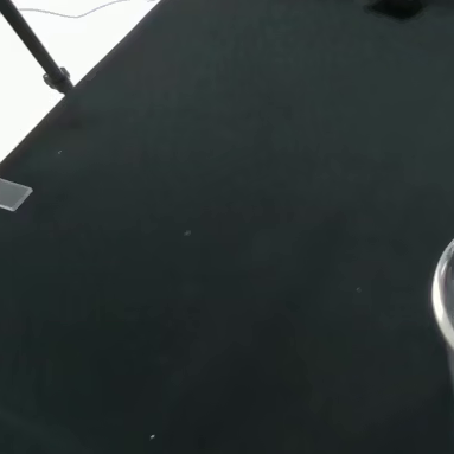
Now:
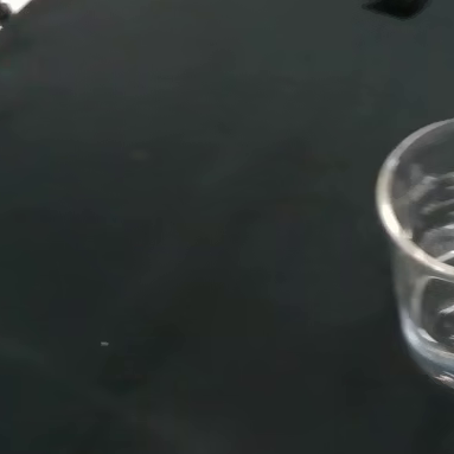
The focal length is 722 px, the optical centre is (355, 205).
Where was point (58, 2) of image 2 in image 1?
[111, 75]
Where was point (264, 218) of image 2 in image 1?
[313, 295]
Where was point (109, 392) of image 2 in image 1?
out of view
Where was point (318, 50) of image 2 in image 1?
[365, 118]
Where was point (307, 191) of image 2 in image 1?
[356, 266]
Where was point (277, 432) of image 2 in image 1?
out of view
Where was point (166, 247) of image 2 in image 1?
[214, 326]
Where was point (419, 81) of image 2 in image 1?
out of view
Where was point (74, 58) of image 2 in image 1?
[125, 131]
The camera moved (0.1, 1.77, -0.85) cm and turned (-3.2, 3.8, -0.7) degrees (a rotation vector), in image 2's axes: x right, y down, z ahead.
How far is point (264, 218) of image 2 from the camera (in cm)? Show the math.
Match in image 1: (313, 295)
Lens distortion: small
With the camera's turn undone = (313, 295) rotated by (3.2, -3.8, 0.7) degrees = (264, 254)
Shift in y = 254 - 218 = 36 px
Pixels from centre = 254 - 205 = 49 px
Depth = (focal length * move down - pixels from centre * move ahead) / shift = (722 * 1.77 - 49 * (-0.85)) / 36 = (1277.94 - (-41.65)) / 36 = 1319.59 / 36 = 36.7 cm
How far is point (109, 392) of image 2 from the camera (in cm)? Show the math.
Match in image 1: out of view, so can't triangulate
Estimated depth ≈ 31.4 cm
